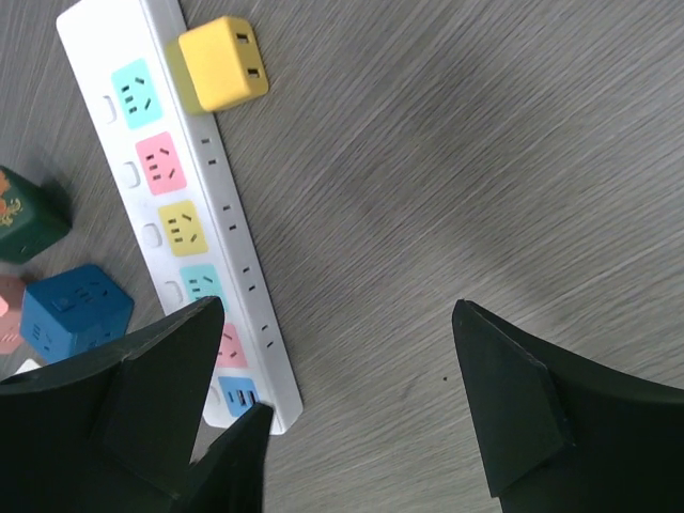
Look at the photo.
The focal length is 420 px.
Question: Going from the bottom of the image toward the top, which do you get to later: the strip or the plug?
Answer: the plug

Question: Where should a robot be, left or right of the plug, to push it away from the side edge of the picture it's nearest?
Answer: left

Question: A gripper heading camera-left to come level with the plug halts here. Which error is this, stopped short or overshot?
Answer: stopped short

